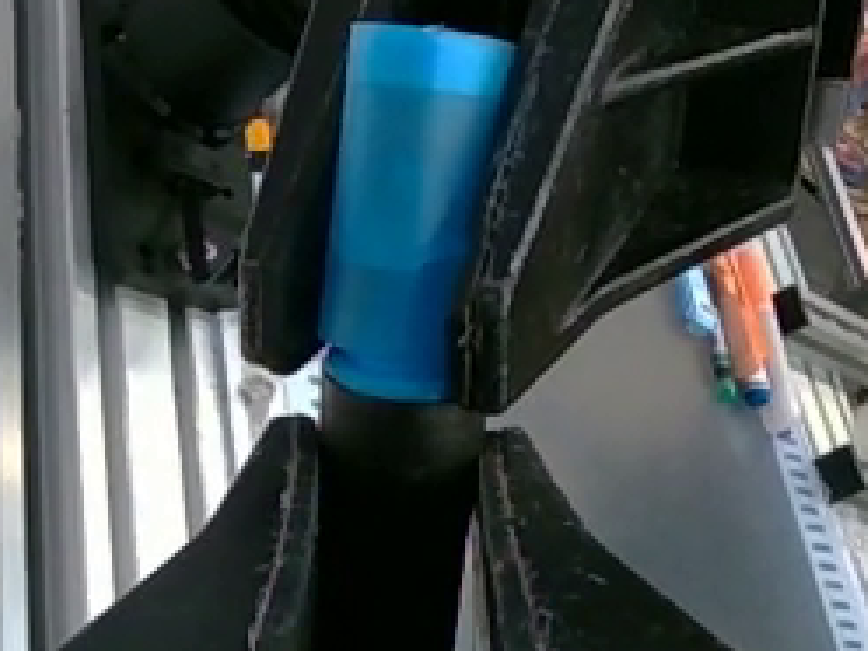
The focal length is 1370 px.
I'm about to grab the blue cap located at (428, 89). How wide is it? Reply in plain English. The blue cap located at (428, 89) is roughly 0.5 inches across.
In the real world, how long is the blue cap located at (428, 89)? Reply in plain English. The estimate for the length of the blue cap located at (428, 89) is 1.3 inches.
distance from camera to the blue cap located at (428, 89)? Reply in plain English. The blue cap located at (428, 89) lies at roughly 5.0 inches from the camera.
